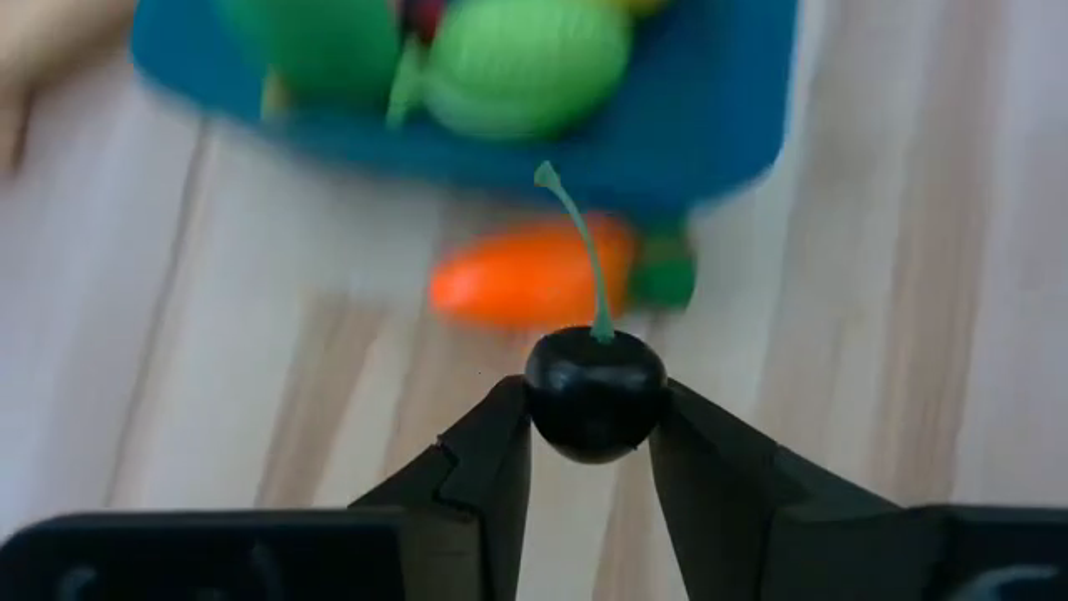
Between the thin green stem at <603, 331> and the carrot at <518, 282>, which is at greater depth?
The carrot.
How wide should I open the fingers to get around the dark cherry at <594, 381>, in centimetres?
2.4 cm.
What distance is there between the thin green stem at <603, 331> and the carrot at <518, 282>, in centimetres?
11.1 cm.
How far does the camera sit from the dark cherry at <594, 381>, in centimetres?
8.7 cm.
